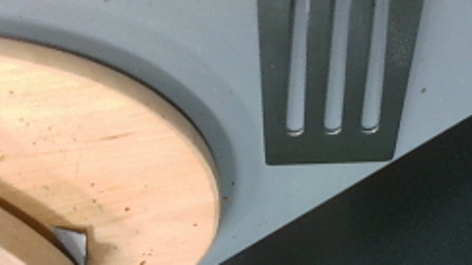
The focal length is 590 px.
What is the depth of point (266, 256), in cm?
44.7
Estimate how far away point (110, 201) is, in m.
0.176
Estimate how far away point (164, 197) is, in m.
0.177
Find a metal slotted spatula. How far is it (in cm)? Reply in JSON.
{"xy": [340, 16], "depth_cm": 15.8}
